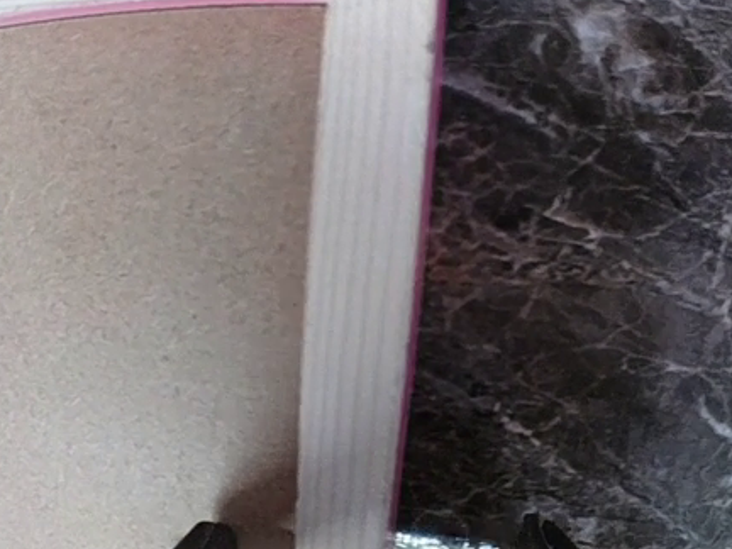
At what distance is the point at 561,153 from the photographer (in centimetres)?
8.8

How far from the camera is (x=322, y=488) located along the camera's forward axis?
0.09m

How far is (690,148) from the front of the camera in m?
0.08

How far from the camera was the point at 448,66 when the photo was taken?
0.09 m

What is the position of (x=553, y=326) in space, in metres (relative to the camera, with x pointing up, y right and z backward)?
(-0.009, 0.031, -0.093)

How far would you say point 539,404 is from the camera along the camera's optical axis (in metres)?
0.10

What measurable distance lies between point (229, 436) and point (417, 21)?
73 mm

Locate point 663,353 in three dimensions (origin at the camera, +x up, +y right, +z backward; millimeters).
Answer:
(-14, 51, -90)

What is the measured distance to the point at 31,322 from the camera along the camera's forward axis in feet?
0.33

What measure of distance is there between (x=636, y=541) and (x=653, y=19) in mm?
95

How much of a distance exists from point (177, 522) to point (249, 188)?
6.5 cm

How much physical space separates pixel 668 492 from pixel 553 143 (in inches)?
2.67

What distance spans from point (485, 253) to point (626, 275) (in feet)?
0.08

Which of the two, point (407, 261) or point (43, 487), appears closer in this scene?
point (407, 261)

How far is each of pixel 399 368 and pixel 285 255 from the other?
0.03m

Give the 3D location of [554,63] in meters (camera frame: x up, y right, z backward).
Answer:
(0.034, 0.030, -0.086)

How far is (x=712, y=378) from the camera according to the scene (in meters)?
0.09

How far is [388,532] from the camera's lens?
8.8 centimetres

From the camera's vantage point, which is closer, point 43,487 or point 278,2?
point 278,2

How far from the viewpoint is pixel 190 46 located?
3.41 inches
